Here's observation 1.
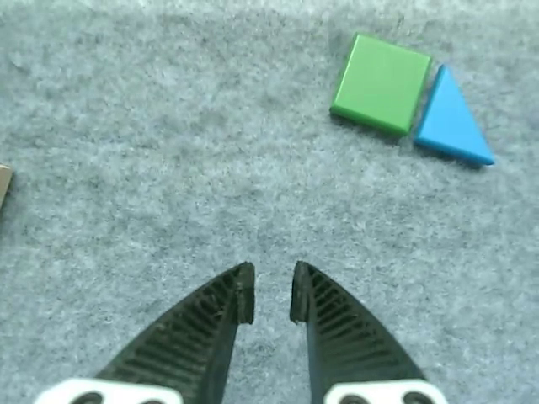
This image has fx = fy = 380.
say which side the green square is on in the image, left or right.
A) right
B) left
A
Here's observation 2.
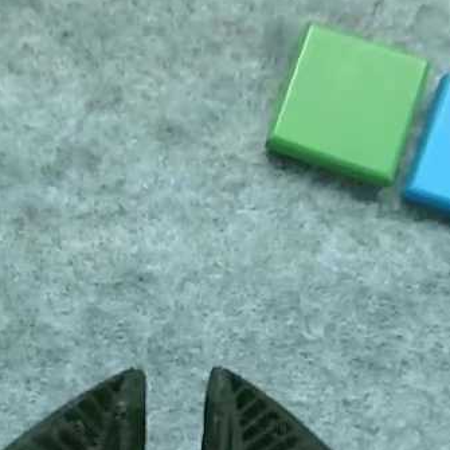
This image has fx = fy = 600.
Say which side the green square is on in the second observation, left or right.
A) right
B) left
A
